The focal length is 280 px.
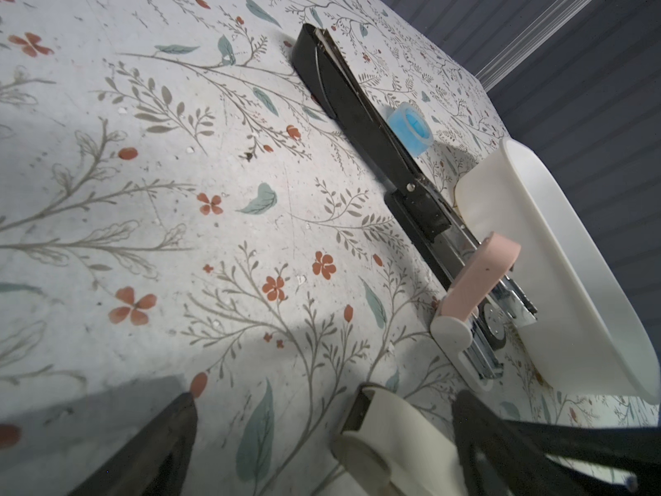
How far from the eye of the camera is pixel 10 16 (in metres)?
0.11

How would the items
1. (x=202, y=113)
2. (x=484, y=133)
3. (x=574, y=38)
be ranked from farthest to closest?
(x=574, y=38), (x=484, y=133), (x=202, y=113)

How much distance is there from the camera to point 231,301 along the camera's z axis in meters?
0.12

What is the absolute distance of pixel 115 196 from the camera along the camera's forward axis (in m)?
0.11

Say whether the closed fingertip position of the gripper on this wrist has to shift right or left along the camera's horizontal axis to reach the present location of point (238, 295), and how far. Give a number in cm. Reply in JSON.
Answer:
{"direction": "left", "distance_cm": 3.9}

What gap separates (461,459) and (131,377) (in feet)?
0.37

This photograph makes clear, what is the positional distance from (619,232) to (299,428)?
2.501 ft

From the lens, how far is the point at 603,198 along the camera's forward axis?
0.60 metres

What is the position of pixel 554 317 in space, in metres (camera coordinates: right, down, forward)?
(0.190, 0.055, 0.241)

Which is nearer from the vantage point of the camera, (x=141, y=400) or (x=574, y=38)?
(x=141, y=400)

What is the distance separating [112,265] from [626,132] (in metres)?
0.85

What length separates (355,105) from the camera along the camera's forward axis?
214 mm

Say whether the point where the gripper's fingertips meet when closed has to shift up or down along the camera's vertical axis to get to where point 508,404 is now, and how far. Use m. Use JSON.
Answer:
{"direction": "down", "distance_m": 0.063}

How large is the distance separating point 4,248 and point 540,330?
0.34m

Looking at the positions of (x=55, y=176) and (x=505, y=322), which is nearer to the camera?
(x=55, y=176)

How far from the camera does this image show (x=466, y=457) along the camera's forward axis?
0.09m

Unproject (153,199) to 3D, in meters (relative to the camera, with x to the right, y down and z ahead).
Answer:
(-0.078, -0.020, 0.120)

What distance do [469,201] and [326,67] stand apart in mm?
189

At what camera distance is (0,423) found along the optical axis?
73 mm

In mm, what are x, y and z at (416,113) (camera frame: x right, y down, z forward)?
(92, -136, 302)

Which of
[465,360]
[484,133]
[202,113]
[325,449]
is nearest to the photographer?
[325,449]

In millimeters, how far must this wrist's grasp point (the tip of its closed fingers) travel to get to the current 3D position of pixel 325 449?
42

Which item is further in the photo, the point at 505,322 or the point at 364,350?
the point at 505,322

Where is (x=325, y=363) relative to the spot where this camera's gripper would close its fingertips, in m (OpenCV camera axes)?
(0.000, 0.003, 0.044)

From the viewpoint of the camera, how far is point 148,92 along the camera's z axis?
0.457 ft

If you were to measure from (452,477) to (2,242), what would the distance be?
0.18 metres

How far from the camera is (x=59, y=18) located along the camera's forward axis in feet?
0.41
